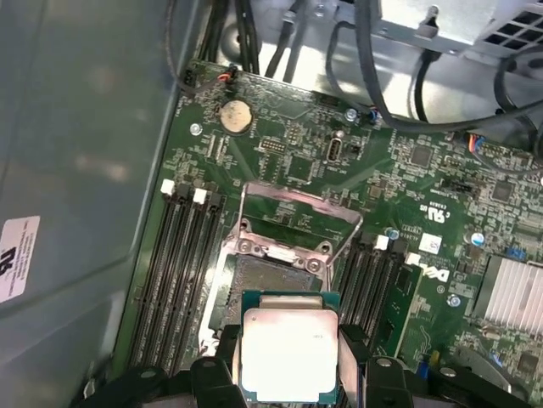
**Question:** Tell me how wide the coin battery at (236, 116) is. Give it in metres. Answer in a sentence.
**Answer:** Side to side, the width of the coin battery at (236, 116) is about 0.020m.

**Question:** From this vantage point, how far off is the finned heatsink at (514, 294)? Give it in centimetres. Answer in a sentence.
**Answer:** The distance between the lens and the finned heatsink at (514, 294) is 21.4cm.

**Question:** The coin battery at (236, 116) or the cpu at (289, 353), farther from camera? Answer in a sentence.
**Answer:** Depth comparison of the coin battery at (236, 116) and the cpu at (289, 353): the farther is the coin battery.

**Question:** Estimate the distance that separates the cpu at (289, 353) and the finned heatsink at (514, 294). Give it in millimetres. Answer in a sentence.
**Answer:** The direct distance between the cpu at (289, 353) and the finned heatsink at (514, 294) works out to 162mm.

